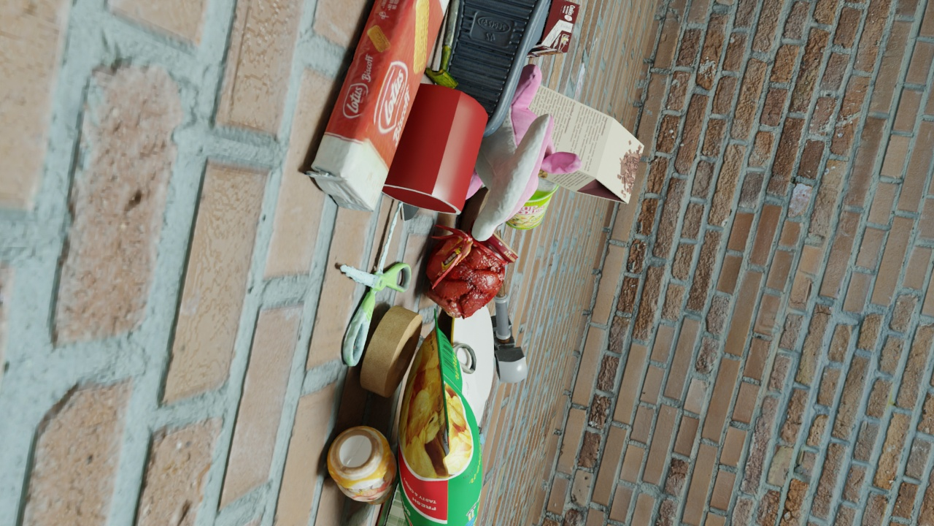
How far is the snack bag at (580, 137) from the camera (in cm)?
94.5
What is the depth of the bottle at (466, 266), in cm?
79.7
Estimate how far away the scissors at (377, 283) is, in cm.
66.1
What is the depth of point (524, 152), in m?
0.71
